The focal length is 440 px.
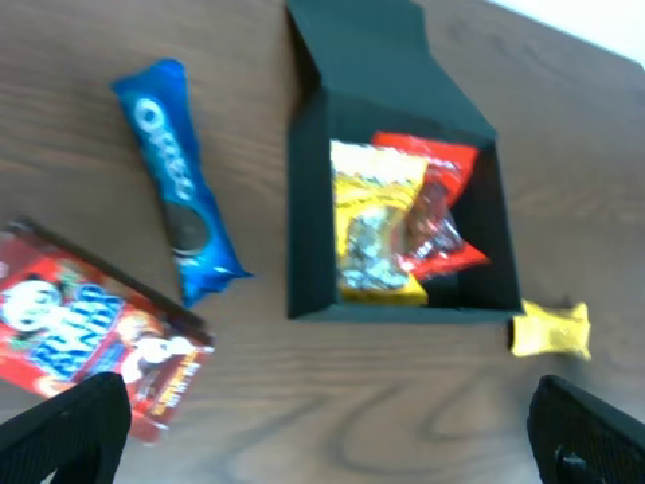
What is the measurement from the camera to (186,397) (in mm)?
312

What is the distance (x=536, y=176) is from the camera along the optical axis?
589 mm

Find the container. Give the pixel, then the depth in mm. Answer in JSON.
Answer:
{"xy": [403, 312], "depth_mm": 344}

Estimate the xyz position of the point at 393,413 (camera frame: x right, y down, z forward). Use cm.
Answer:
(6.3, 15.3, 38.7)

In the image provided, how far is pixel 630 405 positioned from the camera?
55.1 centimetres

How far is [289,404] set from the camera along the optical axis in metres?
0.346

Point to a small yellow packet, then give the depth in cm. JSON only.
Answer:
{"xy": [551, 330], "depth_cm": 48.2}

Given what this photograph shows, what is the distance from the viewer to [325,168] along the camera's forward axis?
337mm

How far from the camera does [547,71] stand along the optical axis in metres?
0.678

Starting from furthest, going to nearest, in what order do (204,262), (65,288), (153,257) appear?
1. (153,257)
2. (204,262)
3. (65,288)

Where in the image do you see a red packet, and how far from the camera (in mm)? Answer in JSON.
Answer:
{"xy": [437, 207], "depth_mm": 405}

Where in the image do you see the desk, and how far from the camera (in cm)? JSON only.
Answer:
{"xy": [15, 149], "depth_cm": 30.4}

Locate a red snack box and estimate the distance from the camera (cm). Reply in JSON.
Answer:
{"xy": [61, 330], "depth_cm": 25.4}

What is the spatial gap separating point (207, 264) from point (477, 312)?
228mm

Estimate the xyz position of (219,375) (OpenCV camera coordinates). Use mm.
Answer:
(-77, 100, 327)

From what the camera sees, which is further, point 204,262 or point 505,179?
point 505,179

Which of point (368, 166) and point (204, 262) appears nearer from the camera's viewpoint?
point (204, 262)

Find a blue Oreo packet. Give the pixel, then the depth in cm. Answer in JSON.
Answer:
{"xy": [178, 182], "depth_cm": 30.8}

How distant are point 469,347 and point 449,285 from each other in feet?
0.222

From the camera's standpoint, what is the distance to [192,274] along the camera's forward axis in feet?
1.010

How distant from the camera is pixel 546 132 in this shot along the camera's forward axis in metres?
0.629

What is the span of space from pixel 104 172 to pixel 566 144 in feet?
2.047

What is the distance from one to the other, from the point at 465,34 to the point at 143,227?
1.676ft
